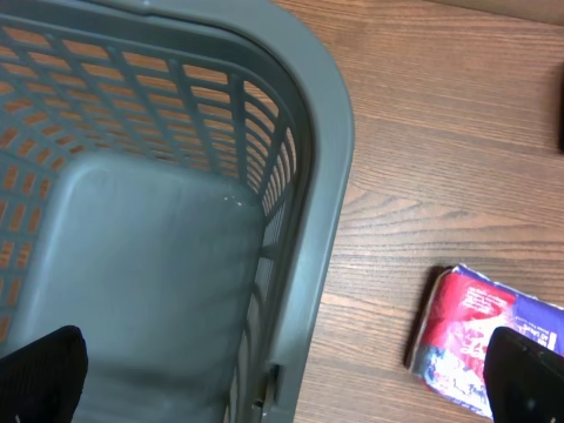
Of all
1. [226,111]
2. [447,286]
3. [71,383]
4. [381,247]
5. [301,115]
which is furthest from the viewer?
[381,247]

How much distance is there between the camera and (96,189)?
41.9cm

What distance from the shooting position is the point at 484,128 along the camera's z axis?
45.3 cm

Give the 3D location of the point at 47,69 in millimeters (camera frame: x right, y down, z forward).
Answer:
(-150, -90, 241)

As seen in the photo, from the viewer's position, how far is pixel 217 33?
0.161m

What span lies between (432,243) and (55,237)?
419 millimetres

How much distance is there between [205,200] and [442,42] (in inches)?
13.58

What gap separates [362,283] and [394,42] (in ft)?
0.963

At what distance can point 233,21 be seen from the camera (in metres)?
0.156

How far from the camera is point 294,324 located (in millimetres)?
143

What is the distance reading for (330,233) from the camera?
14.9 centimetres

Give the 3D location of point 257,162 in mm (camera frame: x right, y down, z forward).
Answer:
(-20, -40, 314)

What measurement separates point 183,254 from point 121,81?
213 mm

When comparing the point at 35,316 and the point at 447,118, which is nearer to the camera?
the point at 35,316

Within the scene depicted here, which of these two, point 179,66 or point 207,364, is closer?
point 179,66

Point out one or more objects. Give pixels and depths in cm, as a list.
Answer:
- grey basket [323,175]: 15.0 cm

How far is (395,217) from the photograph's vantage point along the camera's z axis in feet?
1.438

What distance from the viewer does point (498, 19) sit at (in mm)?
470
